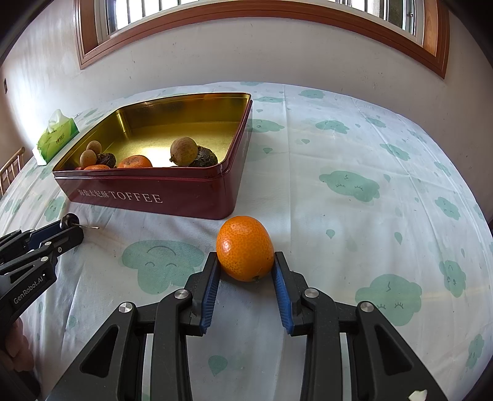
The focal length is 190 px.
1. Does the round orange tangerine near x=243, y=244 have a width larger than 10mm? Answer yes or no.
Yes
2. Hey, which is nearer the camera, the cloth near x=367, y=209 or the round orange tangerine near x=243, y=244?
The round orange tangerine
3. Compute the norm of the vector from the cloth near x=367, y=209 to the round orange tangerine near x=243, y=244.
Roughly 132mm
